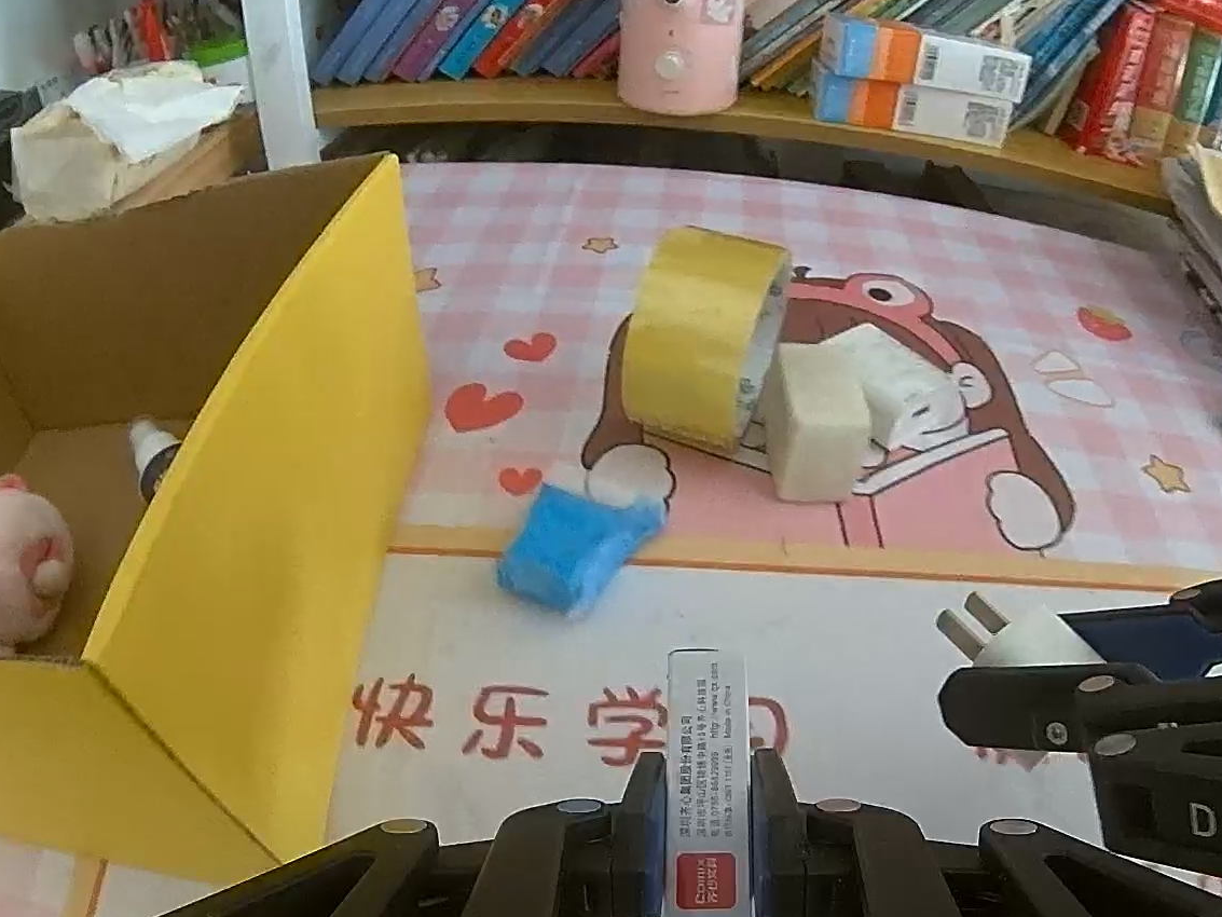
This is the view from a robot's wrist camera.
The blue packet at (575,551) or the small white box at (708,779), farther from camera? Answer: The blue packet
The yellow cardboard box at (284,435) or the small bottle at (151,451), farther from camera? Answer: The small bottle
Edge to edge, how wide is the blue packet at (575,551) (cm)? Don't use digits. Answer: Four centimetres
